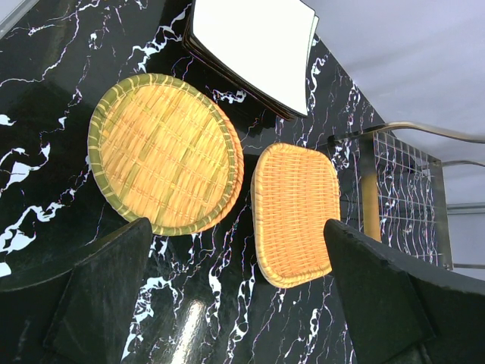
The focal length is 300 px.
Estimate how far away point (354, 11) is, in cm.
54.3
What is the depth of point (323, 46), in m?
0.618
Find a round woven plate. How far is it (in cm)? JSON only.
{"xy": [165, 152], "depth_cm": 33.5}
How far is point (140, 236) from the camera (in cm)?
12.9
